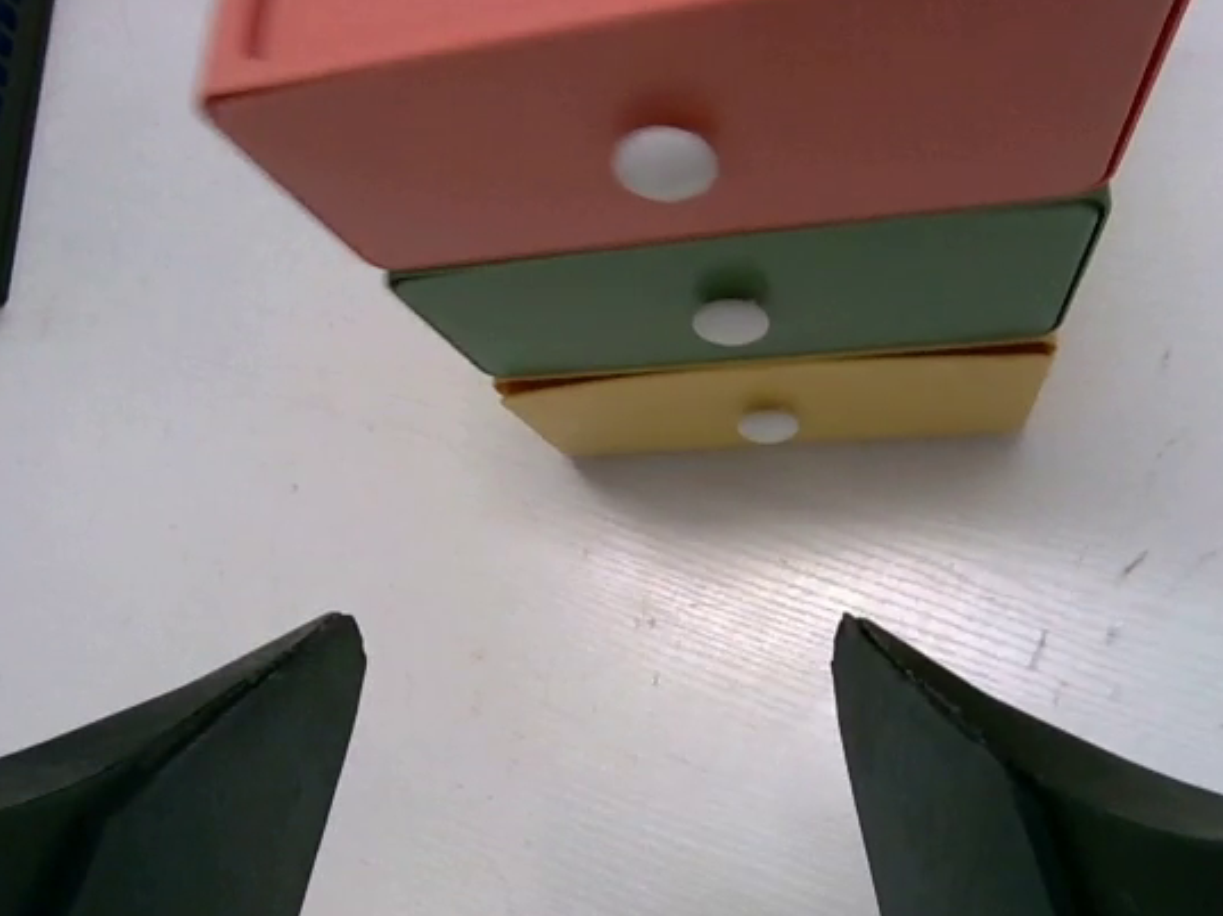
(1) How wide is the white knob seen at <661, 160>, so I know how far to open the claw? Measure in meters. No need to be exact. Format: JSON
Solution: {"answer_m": 0.02}
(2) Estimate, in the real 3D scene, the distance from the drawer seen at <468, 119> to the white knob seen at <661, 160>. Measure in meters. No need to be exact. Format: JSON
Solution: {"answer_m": 0.04}
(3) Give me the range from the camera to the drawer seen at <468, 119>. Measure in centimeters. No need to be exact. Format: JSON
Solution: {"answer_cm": 18}
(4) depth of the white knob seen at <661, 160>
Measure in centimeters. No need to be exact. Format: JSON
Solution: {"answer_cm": 18}
